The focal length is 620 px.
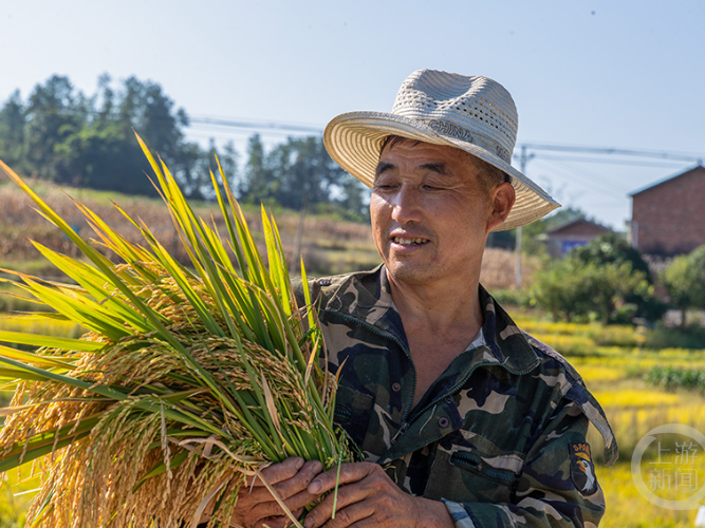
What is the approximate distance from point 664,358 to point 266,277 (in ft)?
67.9

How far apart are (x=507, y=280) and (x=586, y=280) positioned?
10.1 metres

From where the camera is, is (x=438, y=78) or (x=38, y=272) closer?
(x=438, y=78)

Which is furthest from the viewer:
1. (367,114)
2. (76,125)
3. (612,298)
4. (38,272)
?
(76,125)

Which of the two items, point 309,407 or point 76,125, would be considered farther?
point 76,125

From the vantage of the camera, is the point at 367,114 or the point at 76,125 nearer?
the point at 367,114

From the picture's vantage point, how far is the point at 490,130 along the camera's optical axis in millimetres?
1989

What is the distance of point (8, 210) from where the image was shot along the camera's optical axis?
24.4 metres

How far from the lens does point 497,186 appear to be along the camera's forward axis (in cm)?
208

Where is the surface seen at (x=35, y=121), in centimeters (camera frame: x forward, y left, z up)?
(4646, 2404, 1078)

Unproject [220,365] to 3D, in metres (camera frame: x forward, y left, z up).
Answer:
(1.33, 0.29, -0.22)

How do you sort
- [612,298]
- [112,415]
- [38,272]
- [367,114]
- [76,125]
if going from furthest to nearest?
1. [76,125]
2. [612,298]
3. [38,272]
4. [367,114]
5. [112,415]

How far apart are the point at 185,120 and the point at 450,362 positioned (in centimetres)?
2215

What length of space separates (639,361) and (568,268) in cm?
1058

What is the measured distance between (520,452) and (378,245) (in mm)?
741

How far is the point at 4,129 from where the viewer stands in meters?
60.1

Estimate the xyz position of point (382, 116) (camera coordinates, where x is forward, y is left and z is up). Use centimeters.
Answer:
(189, -9, 45)

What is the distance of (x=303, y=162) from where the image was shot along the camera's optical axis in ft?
141

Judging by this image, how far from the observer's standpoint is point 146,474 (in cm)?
127

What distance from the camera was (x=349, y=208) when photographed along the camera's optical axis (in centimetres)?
4463

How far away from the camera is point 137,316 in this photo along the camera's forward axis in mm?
1333

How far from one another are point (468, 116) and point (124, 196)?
110 ft

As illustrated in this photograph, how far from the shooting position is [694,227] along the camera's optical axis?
117 ft
